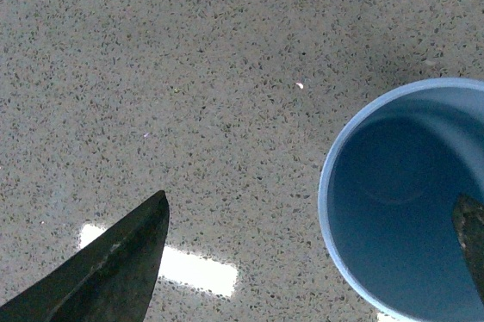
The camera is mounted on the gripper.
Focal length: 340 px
The side offset from the fingertips to the blue cup works out to eighty-four millimetres right.
Counting only the direction the gripper points, the blue cup is ahead of the jaw tips by ninety-one millimetres.
